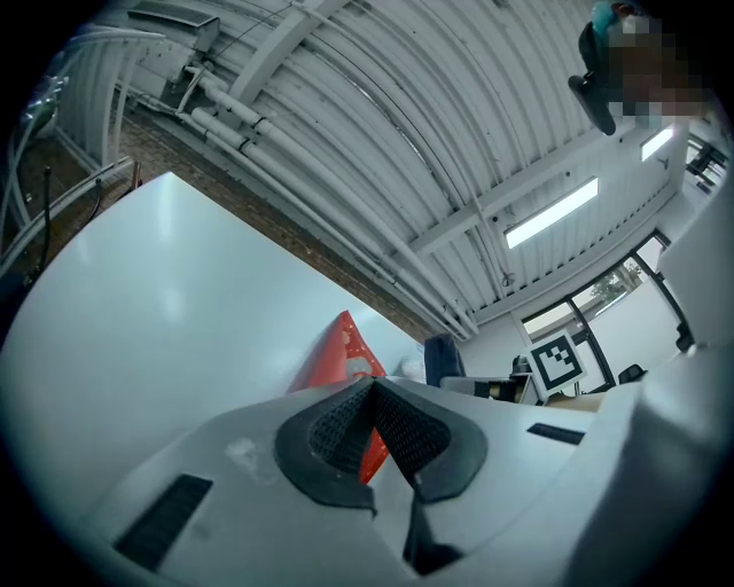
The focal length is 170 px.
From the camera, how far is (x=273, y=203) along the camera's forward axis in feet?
3.46

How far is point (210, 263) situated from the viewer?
109 mm

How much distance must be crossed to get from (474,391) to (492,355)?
110.50 inches

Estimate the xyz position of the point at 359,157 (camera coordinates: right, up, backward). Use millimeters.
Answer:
(-85, 1043, -1135)

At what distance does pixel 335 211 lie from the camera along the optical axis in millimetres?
1085

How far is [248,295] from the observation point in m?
0.13

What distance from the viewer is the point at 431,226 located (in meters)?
1.58

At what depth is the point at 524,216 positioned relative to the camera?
1.38 m

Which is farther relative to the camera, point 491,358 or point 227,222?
point 491,358

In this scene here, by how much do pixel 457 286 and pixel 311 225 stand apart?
6.261 feet

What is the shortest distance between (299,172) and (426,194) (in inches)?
40.88

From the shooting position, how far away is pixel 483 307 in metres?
2.59

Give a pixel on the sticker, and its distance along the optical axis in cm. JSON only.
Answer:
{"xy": [343, 355], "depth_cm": 14.0}

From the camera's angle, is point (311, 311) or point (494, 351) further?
point (494, 351)

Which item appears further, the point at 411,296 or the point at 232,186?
the point at 411,296

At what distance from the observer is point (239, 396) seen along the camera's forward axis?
0.292 feet

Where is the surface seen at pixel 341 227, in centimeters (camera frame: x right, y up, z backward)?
(-20.4, 46.0, -115.7)

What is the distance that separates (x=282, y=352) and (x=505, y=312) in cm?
310.6
